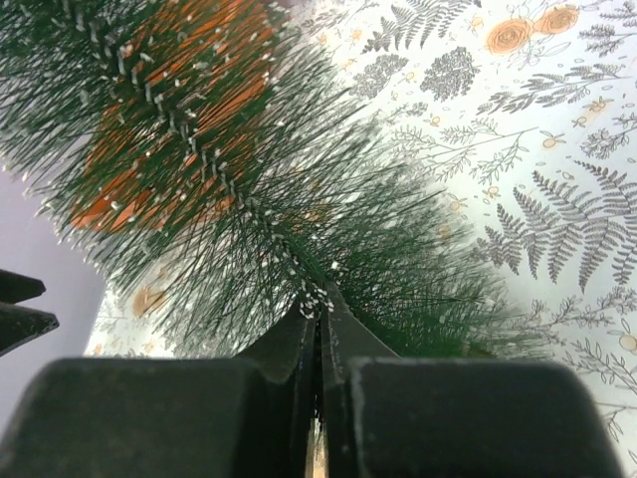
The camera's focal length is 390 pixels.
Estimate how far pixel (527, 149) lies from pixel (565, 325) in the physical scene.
14.5 cm.
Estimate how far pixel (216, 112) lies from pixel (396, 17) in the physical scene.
42.4 cm.
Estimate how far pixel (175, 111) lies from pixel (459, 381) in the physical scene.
11.6 cm.
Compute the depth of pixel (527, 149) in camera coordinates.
32.2 cm.
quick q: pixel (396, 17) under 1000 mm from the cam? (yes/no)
Yes.
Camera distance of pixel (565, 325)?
26.7 cm.
